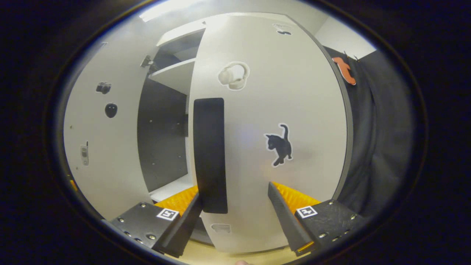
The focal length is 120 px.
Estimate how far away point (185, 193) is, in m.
0.108
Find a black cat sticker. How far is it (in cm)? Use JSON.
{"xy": [279, 144], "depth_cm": 13.7}
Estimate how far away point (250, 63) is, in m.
0.141
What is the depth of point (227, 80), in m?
0.143
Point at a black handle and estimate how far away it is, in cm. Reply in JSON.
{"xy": [209, 154], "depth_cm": 10.9}
